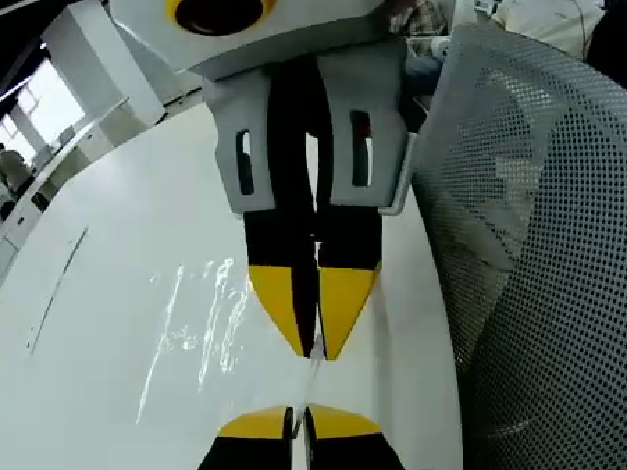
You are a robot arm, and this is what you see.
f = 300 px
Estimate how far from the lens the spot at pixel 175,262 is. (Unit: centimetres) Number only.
30.8

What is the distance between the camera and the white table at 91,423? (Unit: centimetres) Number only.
19.1

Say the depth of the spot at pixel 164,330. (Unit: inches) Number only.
9.7

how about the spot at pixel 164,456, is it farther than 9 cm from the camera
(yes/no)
yes

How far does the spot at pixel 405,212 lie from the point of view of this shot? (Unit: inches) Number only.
10.3

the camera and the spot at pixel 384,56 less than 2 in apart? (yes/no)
no

